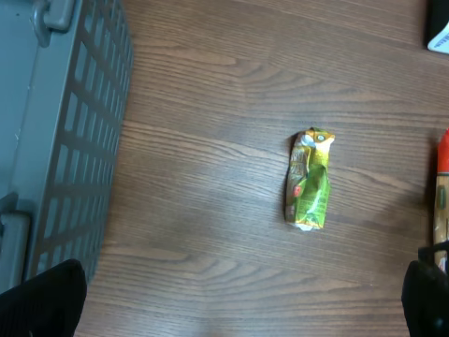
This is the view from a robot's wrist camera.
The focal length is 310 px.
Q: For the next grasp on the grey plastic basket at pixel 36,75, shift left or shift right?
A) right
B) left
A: B) left
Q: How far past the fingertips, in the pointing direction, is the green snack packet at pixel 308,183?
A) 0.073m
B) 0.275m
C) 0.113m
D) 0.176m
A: B) 0.275m
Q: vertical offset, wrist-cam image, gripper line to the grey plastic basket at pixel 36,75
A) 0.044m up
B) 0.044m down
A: A) 0.044m up
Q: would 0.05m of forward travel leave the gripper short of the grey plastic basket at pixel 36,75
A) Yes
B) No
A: A) Yes
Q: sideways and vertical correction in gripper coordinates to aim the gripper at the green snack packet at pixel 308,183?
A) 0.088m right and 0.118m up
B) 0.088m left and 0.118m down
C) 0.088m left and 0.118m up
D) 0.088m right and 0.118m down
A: D) 0.088m right and 0.118m down
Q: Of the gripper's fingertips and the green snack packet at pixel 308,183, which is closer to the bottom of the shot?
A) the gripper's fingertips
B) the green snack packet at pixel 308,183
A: A) the gripper's fingertips
